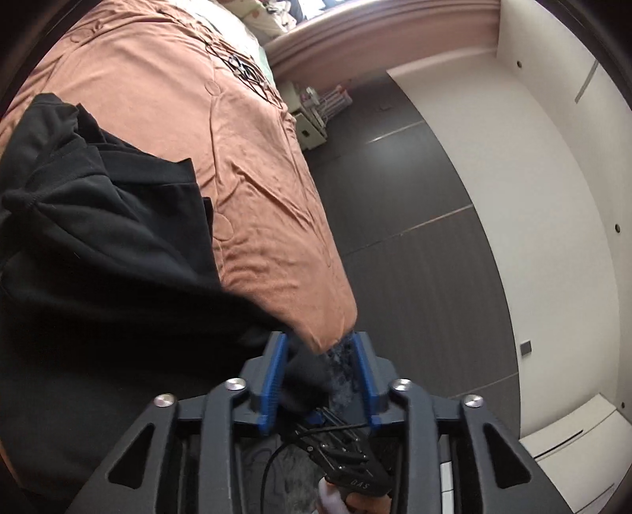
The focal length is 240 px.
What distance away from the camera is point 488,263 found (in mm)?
1220

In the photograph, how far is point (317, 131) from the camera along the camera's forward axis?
4.867ft

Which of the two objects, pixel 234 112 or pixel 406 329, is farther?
pixel 406 329

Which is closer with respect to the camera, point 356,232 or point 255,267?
point 255,267

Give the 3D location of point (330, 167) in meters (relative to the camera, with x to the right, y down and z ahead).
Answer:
(0.090, -0.775, 1.635)

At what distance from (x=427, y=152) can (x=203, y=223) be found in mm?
1606

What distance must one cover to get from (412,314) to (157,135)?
1.463 meters

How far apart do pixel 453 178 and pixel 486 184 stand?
0.236 metres

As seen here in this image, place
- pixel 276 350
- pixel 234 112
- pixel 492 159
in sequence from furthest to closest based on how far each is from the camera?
1. pixel 492 159
2. pixel 234 112
3. pixel 276 350

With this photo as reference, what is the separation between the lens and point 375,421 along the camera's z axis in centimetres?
6.8

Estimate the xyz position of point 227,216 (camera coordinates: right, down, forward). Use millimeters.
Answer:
(-144, -93, 361)

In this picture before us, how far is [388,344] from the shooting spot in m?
1.442

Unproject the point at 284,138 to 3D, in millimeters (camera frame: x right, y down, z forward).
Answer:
(-101, -416, 661)

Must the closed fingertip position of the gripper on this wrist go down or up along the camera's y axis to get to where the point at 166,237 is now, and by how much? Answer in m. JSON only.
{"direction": "up", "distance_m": 0.075}

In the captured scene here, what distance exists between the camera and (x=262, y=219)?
0.443 m

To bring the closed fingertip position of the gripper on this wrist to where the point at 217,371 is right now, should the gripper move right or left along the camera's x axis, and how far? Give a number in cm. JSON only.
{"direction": "left", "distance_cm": 10.8}

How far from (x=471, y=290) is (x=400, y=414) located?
1486 millimetres

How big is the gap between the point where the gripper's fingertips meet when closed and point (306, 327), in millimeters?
335

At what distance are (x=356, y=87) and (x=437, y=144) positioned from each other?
0.823 metres

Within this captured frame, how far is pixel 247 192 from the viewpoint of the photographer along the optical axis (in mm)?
430

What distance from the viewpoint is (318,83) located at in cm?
140.3

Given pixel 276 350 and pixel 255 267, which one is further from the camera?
pixel 255 267

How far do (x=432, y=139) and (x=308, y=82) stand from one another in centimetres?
98.1

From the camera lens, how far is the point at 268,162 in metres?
0.550

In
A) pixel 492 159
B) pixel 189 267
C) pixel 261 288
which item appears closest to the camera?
pixel 189 267

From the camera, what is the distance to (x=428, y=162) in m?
1.375

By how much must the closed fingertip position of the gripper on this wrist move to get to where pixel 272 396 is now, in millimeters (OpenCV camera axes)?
(-17, 11, -48)
